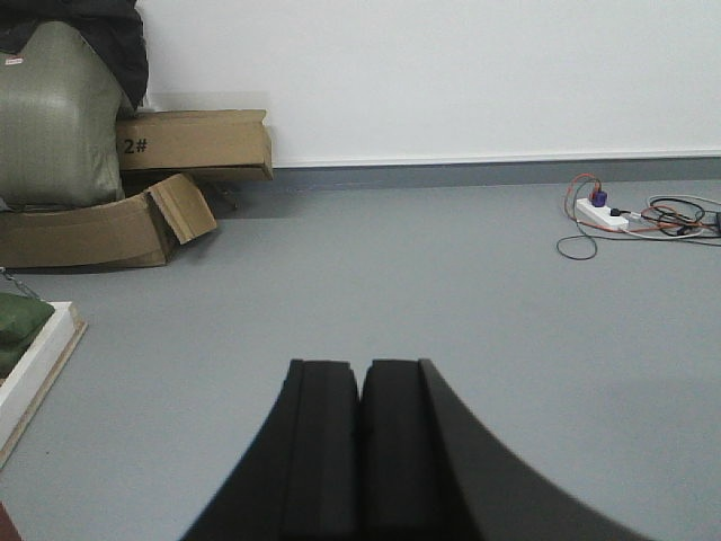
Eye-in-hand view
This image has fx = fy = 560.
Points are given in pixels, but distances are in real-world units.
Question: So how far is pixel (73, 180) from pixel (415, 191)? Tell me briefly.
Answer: The distance separating pixel (73, 180) and pixel (415, 191) is roughly 1.26 m.

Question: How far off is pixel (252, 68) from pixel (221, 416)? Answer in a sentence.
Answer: The segment joining pixel (221, 416) and pixel (252, 68) has a length of 1.31 m.

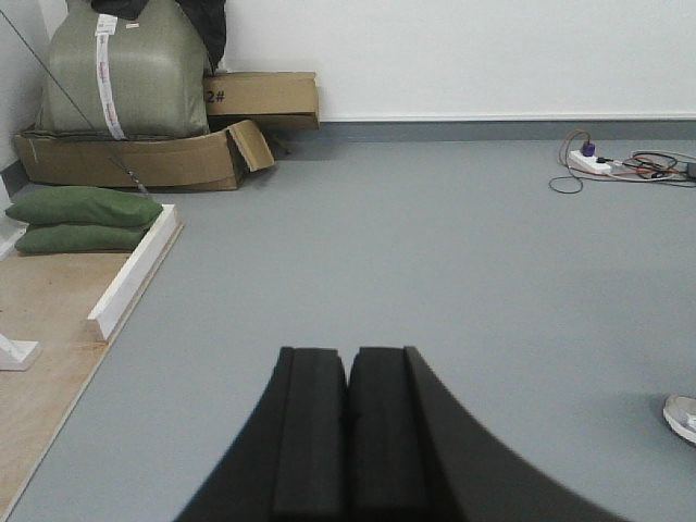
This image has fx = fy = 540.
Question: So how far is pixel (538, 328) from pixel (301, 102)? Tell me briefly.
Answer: The distance separating pixel (538, 328) and pixel (301, 102) is roughly 1.41 m.

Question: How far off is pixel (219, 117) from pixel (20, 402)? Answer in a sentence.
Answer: The segment joining pixel (20, 402) and pixel (219, 117) has a length of 1.45 m.

